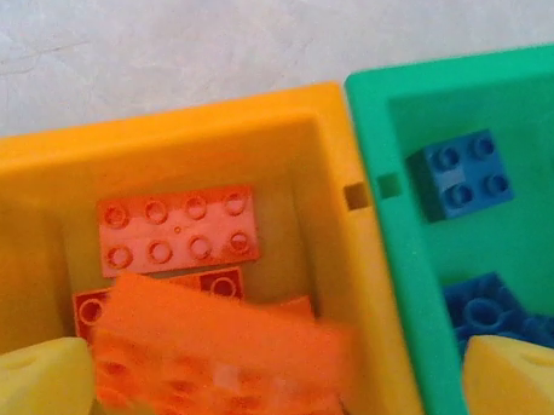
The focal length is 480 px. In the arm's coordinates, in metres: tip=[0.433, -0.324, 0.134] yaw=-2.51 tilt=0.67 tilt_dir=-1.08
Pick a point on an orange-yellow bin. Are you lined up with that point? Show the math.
Orange-yellow bin: at (323, 151)
Where the gripper would land if lowered vertically: (248, 320)
Error right in the picture ≈ 0.018 m
Error up in the picture ≈ 0.051 m
Picture right, in the arm's axes = (cos(yaw), sin(yaw)) = (cos(-2.51), sin(-2.51)) = (-0.807, -0.590)
Picture up, in the arm's axes = (-sin(yaw), cos(yaw)) = (0.590, -0.807)
Move = error right × picture right + error up × picture up = 0.018 × (-0.807, -0.590) + 0.051 × (0.590, -0.807) = (0.016, -0.052) m
New position = tip + move = (0.433, -0.324) + (0.016, -0.052) = (0.449, -0.376) m
Distance to move = √(0.016² + (-0.052)²) = 0.054 m
Lined up (within 0.02 m)? 0.054 ≥ 0.02, so no
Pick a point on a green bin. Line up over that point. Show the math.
Green bin: at (402, 254)
Where the gripper would land if lowered vertically: (248, 320)
Error right in the picture ≈ 0.039 m
Error up in the picture ≈ 0.022 m
Picture right, in the arm's axes = (cos(yaw), sin(yaw)) = (cos(-2.51), sin(-2.51)) = (-0.807, -0.590)
Picture up, in the arm's axes = (-sin(yaw), cos(yaw)) = (0.590, -0.807)
Move = error right × picture right + error up × picture up = 0.039 × (-0.807, -0.590) + 0.022 × (0.590, -0.807) = (-0.018, -0.041) m
New position = tip + move = (0.433, -0.324) + (-0.018, -0.041) = (0.415, -0.365) m
Distance to move = √((-0.018)² + (-0.041)²) = 0.045 m
Already lined up (within 0.02 m)? 0.045 ≥ 0.02, so no
